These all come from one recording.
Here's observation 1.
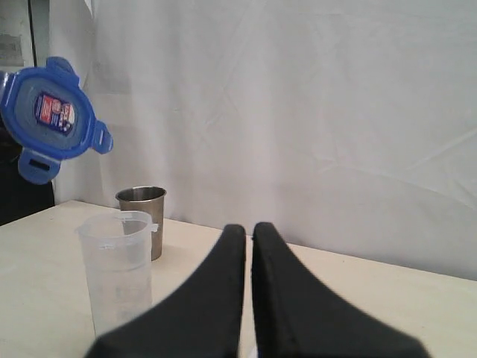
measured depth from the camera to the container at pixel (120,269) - 41.0 cm
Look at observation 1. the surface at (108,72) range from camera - 87.6 cm
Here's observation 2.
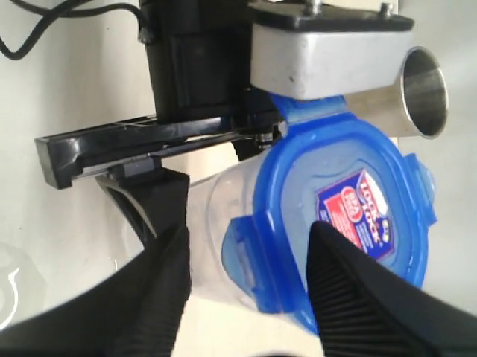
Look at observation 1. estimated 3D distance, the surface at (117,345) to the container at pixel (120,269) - 38.6 cm
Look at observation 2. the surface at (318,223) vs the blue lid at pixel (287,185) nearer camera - The surface at (318,223)
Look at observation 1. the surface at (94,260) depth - 39.9 cm
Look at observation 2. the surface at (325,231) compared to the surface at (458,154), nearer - The surface at (325,231)
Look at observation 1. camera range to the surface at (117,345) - 5.2 cm
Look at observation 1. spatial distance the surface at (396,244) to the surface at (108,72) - 73.8 cm
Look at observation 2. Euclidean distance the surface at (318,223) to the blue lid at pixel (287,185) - 2.4 cm
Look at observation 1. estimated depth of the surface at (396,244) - 72.5 cm
